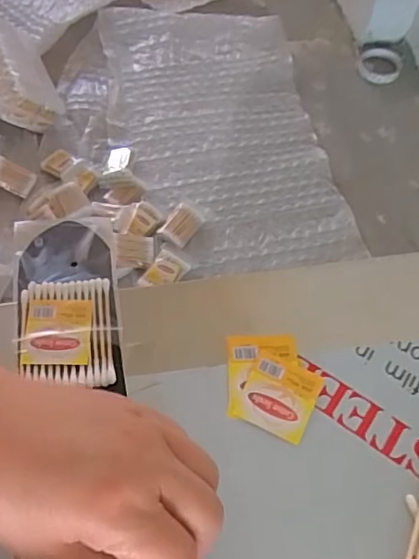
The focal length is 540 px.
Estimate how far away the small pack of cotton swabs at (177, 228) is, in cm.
93.4
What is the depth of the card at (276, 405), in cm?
31.0
